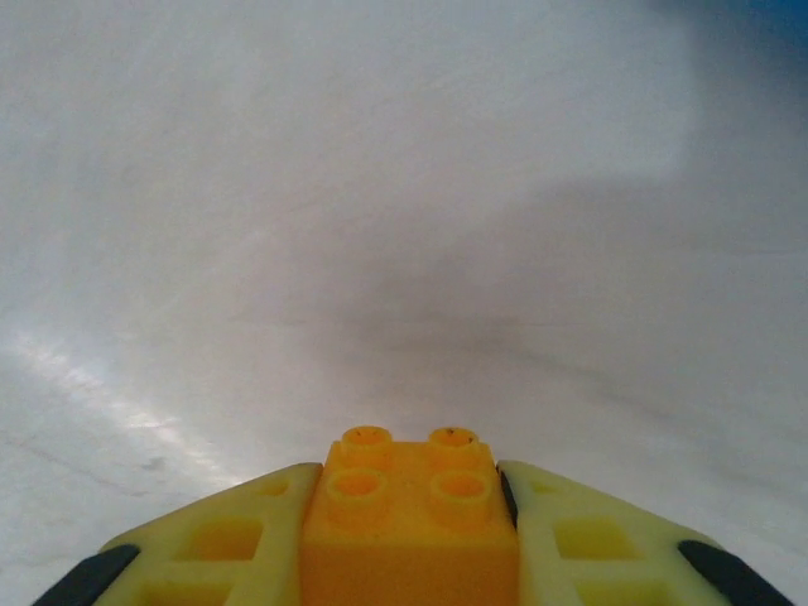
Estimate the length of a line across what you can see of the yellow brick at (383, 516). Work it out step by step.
Actual size ≈ 2.9 cm
Endpoints: (307, 516), (508, 516)
Apparent size = 508 - 307 = 201 px
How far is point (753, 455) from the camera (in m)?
0.129
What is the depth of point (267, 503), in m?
0.074
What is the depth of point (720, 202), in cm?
12.0
